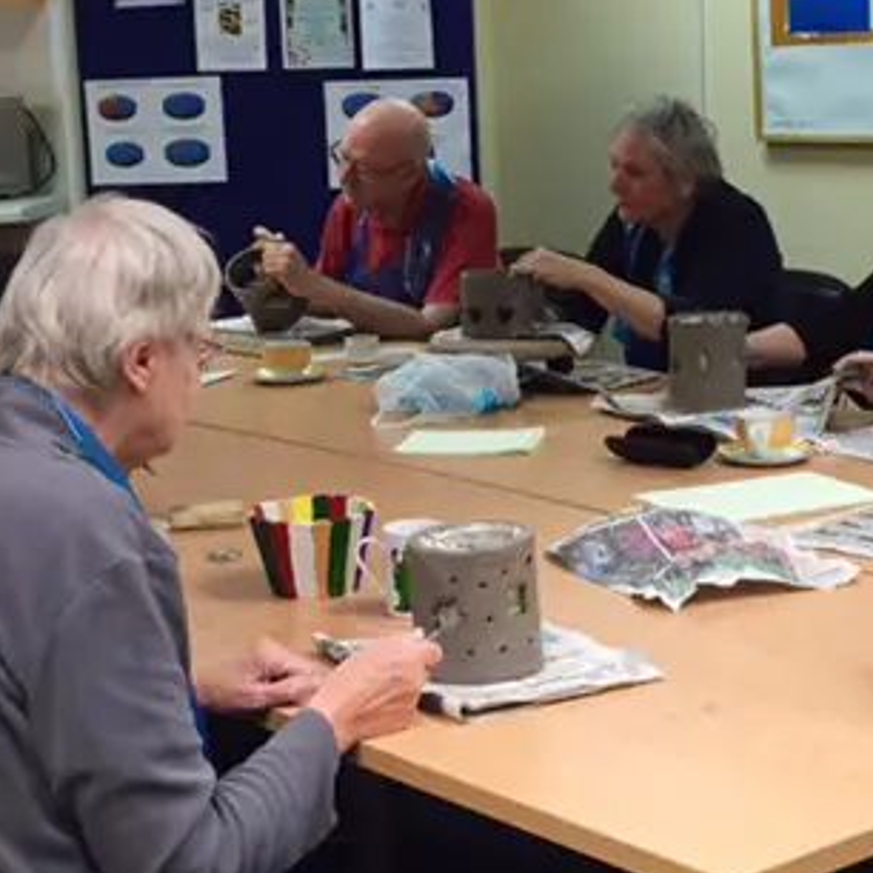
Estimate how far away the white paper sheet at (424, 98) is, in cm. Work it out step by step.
Edges: (326, 128), (472, 128)
Actual size ≈ 38.0 cm
Size in the image = 472 - 326 = 146 px
Focal length ≈ 2200 px
Distance = focal length · actual size / size in the image = 2200 · 38.0 / 146 = 572.6 cm
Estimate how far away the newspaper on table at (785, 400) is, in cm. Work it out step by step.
Edges: (591, 406), (838, 393)
Actual size ≈ 35.9 cm
Size in the image = √((838 - 591)² + (406 - 393)²) = 247 px
Distance = focal length · actual size / size in the image = 2200 · 35.9 / 247 = 319.8 cm
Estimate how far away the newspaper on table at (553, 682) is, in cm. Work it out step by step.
Edges: (330, 662), (627, 649)
Actual size ≈ 26.2 cm
Size in the image = √((627 - 330)² + (662 - 649)²) = 297 px
Distance = focal length · actual size / size in the image = 2200 · 26.2 / 297 = 194.1 cm
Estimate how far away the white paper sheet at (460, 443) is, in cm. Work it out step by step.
Edges: (397, 443), (542, 441)
Actual size ≈ 20.4 cm
Size in the image = √((542 - 397)² + (443 - 441)²) = 145 px
Distance = focal length · actual size / size in the image = 2200 · 20.4 / 145 = 309.5 cm
